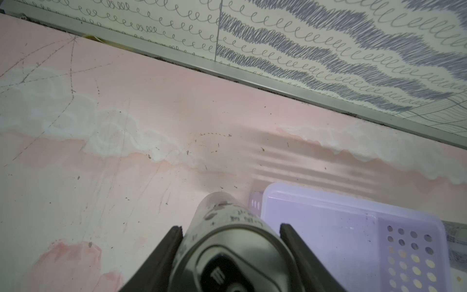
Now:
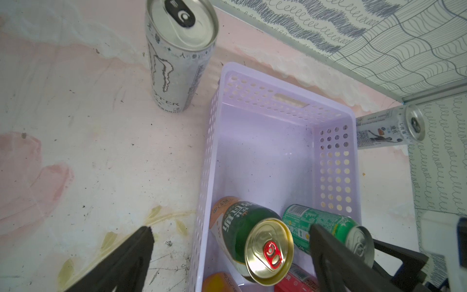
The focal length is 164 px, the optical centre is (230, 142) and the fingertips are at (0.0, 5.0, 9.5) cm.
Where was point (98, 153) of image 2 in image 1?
[143, 259]
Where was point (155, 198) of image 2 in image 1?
out of view
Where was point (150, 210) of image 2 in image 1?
out of view
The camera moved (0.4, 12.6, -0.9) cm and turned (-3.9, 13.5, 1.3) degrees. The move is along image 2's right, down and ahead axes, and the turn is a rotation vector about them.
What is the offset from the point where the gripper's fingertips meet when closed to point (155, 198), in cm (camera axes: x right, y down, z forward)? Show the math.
In image 1: out of view, so can't triangulate
Depth by eye ≈ 22.7 cm
Right of the camera ≈ -10.3 cm
Down from the camera ≈ 7.3 cm
From the fingertips = (right, down, depth) - fingertips = (-10.3, 7.3, 22.7) - (0.0, 5.0, 9.5) = (-10.3, 2.3, 13.2) cm
Is that point where the fingertips would close? no
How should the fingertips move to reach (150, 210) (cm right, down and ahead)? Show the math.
In image 1: out of view, so can't triangulate
Depth by eye ≈ 22.2 cm
Right of the camera ≈ -10.8 cm
Down from the camera ≈ 8.6 cm
From the fingertips = (right, down, depth) - fingertips = (-10.8, 8.6, 22.2) - (0.0, 5.0, 9.5) = (-10.8, 3.6, 12.7) cm
Is that point where the fingertips would close? no
